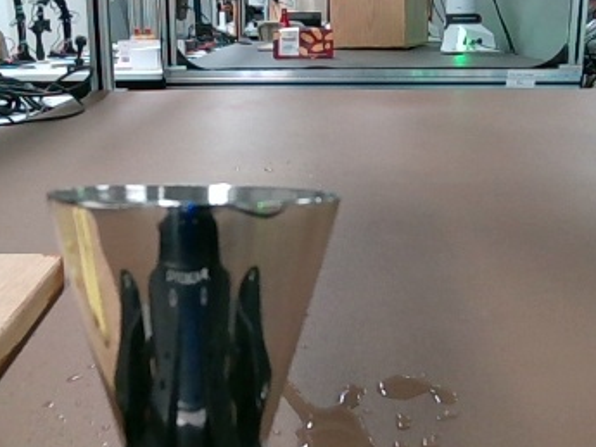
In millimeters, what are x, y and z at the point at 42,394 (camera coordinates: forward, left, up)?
(266, 103, -69)

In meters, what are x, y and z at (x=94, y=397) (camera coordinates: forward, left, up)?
(0.266, 0.081, -0.069)

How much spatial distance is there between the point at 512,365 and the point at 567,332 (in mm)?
47

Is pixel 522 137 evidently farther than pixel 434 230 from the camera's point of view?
Yes

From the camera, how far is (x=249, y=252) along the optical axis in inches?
4.00

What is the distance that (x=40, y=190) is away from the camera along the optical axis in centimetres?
57.6

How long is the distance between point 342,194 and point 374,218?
7.0 centimetres

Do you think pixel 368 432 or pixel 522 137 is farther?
pixel 522 137

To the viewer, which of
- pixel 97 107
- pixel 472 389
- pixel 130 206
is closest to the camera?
pixel 130 206

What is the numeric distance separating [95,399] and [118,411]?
0.168 metres

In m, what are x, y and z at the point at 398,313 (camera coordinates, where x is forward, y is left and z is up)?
(0.346, -0.050, -0.045)

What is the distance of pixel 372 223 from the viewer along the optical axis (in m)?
0.490

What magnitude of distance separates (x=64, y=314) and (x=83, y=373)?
61mm

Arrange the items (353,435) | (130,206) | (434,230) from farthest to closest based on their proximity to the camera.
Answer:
(434,230), (353,435), (130,206)

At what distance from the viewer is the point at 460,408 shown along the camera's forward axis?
0.870ft

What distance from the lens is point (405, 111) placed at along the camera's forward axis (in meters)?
1.050

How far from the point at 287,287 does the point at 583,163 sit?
2.125ft

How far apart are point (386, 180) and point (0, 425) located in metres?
0.429

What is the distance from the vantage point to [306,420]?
25.4 cm

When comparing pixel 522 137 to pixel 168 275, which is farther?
pixel 522 137

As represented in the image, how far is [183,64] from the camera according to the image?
6.482ft

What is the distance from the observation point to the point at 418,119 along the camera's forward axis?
37.42 inches

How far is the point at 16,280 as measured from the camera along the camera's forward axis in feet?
1.101
